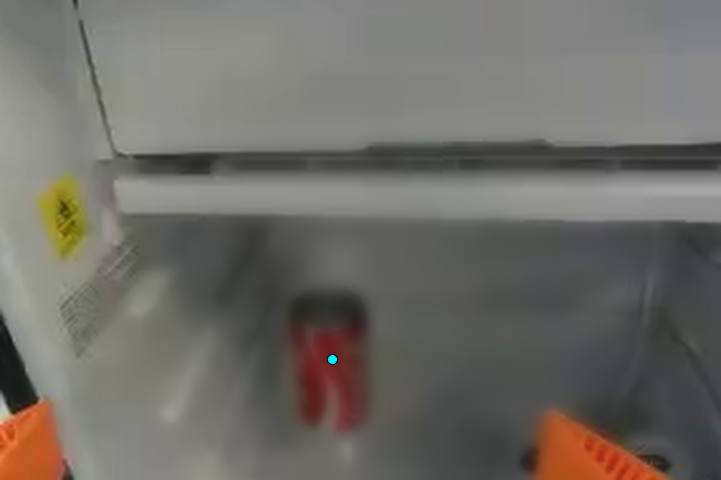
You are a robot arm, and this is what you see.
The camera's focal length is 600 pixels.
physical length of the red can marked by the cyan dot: 110 mm.
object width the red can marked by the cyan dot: 55 mm.
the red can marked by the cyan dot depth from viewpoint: 446 mm.
